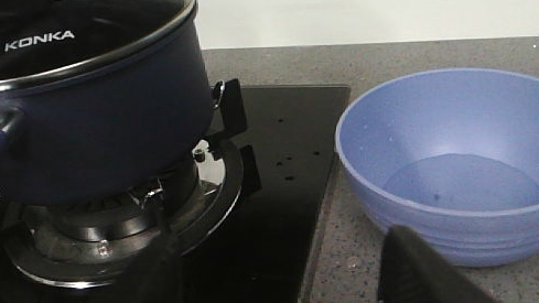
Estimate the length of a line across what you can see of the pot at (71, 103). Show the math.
True span ≈ 11.2 cm
Opposite edges: (49, 9), (80, 201)
Apparent span = √((80 - 49)² + (201 - 9)²) = 194 px
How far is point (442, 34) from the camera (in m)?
0.589
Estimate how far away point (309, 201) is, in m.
0.384
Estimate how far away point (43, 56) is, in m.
0.280
